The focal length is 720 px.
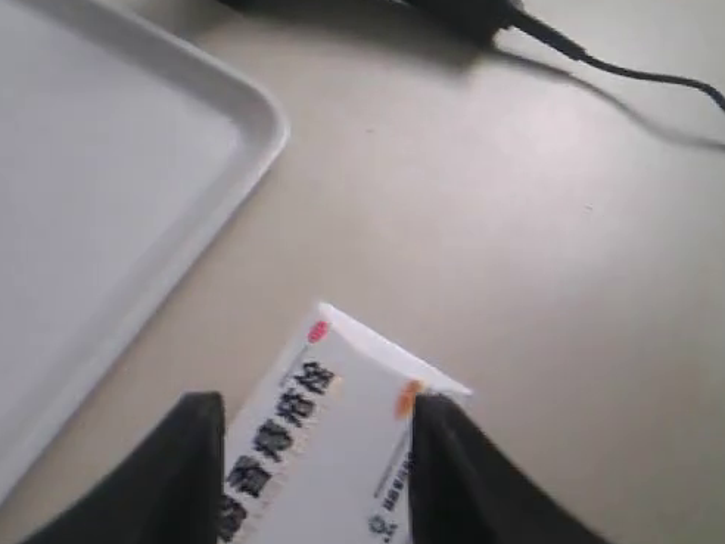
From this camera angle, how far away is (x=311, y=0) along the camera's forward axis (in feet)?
1.223

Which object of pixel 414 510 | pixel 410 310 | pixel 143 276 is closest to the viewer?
pixel 414 510

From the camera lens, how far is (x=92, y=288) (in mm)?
245

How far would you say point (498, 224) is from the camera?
0.317 meters

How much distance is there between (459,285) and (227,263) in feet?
0.302

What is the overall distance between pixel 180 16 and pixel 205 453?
0.941 feet

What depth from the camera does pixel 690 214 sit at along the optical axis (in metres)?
0.356

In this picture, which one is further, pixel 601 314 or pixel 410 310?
pixel 601 314

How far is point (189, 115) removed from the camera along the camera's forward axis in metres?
0.303

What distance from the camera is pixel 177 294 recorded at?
0.831ft

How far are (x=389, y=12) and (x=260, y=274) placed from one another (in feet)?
0.622

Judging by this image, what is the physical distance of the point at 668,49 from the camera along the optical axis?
1.428 feet

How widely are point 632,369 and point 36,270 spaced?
8.83 inches

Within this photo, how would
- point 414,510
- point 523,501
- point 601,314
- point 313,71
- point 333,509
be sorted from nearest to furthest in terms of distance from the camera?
point 523,501
point 414,510
point 333,509
point 601,314
point 313,71

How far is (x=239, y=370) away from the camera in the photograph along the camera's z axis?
0.798 feet

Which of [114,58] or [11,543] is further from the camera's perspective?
[114,58]

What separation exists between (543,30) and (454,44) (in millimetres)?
47

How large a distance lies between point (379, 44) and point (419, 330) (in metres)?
0.167

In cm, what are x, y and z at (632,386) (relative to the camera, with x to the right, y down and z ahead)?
(10.2, 4.4, 28.6)

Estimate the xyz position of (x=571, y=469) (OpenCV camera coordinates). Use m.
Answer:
(0.071, 0.068, 0.257)

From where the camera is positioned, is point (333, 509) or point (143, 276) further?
point (143, 276)

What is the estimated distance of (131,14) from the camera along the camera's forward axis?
32.6cm

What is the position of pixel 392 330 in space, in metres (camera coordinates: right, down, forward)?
(0.011, 0.022, 0.270)
